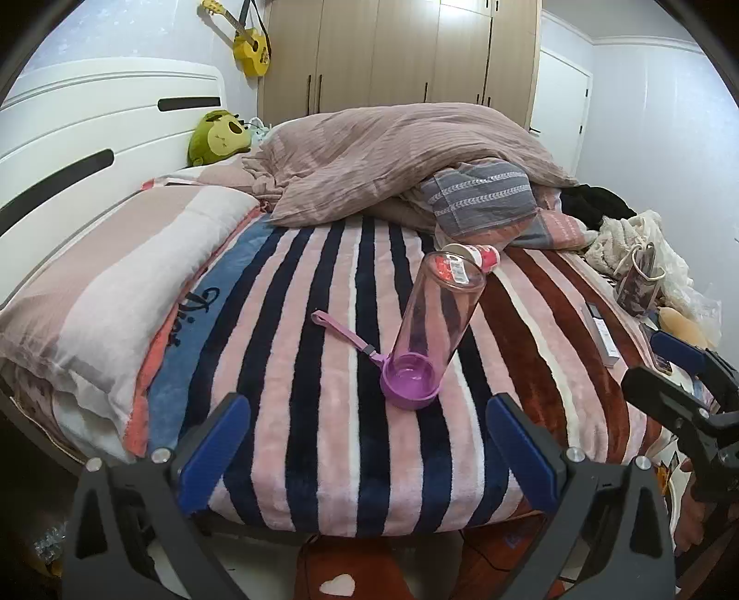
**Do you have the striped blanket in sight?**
yes

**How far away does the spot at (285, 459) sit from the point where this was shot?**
around 9.6 inches

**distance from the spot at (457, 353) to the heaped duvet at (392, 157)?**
around 19.3 inches

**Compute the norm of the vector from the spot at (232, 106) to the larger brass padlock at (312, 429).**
I can't find the larger brass padlock in this picture.

